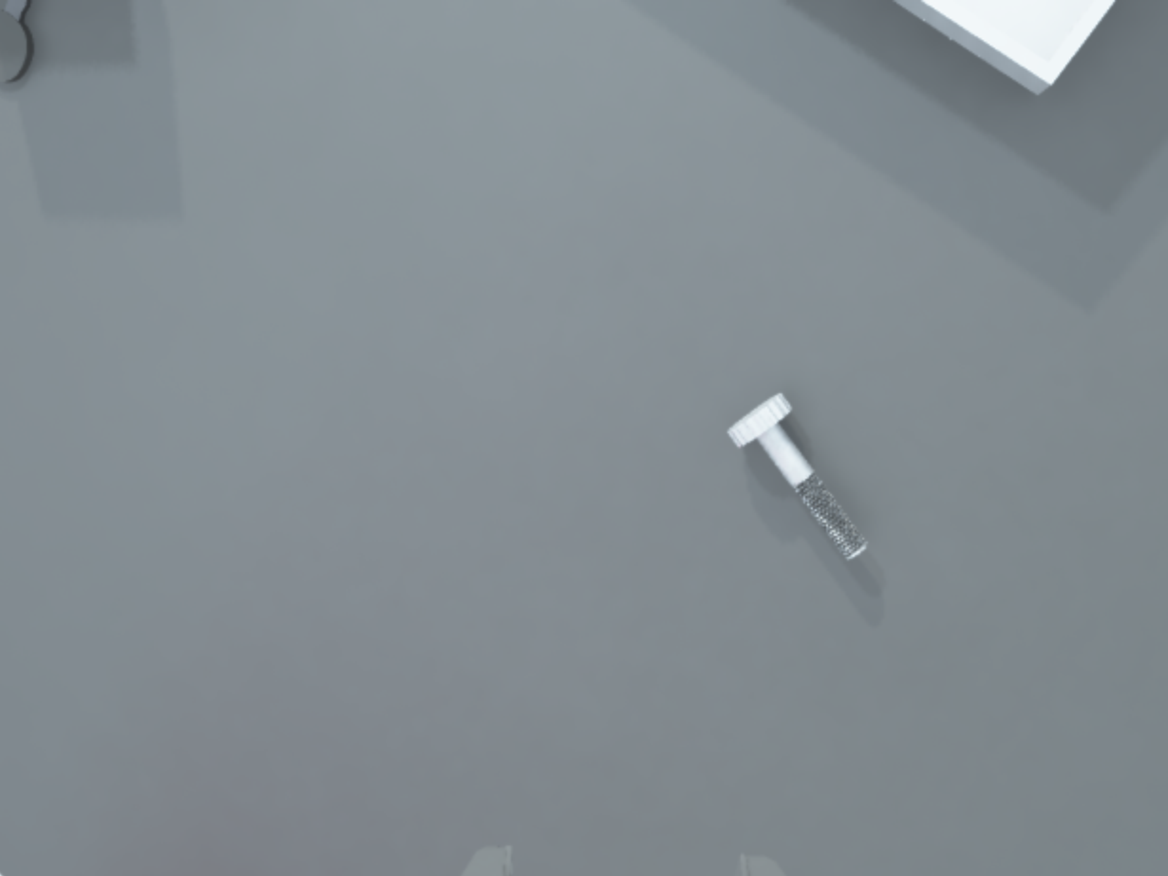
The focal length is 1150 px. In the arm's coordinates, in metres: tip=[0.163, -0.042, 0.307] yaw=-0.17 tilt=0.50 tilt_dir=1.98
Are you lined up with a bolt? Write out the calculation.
Bolt: at (798, 472)
Going straight down, the gripper lands at: (807, 432)
Error right in the picture ~ 0.000 m
Error up in the picture ~ -0.009 m
Picture right, in the arm's axes = (cos(yaw), sin(yaw)) = (cos(-0.17), sin(-0.17)) = (0.986, -0.169)
Picture up, in the arm's axes = (-sin(yaw), cos(yaw)) = (0.169, 0.986)
Move = error right * picture right + error up * picture up = 0.000 * (0.986, -0.169) + (-0.009) * (0.169, 0.986) = (-0.002, -0.009) m
New position = tip + move = (0.163, -0.042) + (-0.002, -0.009) = (0.161, -0.051) m
Length of the move = sqrt((-0.002)**2 + (-0.009)**2) = 0.009 m
Lined up (within 0.02 m)? 0.009 < 0.02, so yes
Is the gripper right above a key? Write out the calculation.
Key: at (2, 42)
Going straight down, the gripper lands at: (807, 432)
Error right in the picture ~ -0.274 m
Error up in the picture ~ 0.105 m
Picture right, in the arm's axes = (cos(yaw), sin(yaw)) = (cos(-0.17), sin(-0.17)) = (0.986, -0.169)
Picture up, in the arm's axes = (-sin(yaw), cos(yaw)) = (0.169, 0.986)
Move = error right * picture right + error up * picture up = -0.274 * (0.986, -0.169) + 0.105 * (0.169, 0.986) = (-0.252, 0.150) m
New position = tip + move = (0.163, -0.042) + (-0.252, 0.150) = (-0.089, 0.108) m
Length of the move = sqrt((-0.252)**2 + 0.150**2) = 0.293 m
Lined up (within 0.02 m)? 0.293 >= 0.02, so no
